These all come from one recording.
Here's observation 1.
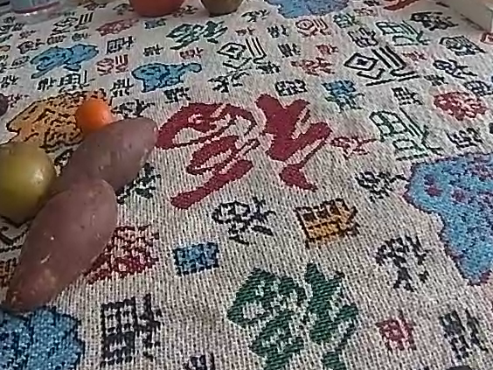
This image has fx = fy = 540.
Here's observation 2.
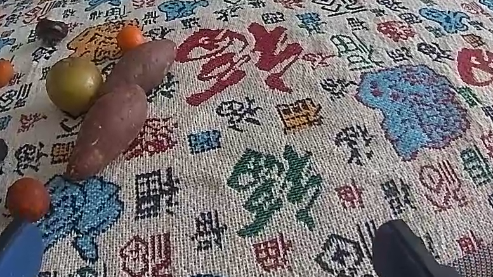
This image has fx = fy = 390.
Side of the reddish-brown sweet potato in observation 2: left.
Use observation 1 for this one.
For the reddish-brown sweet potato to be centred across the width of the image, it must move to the right.
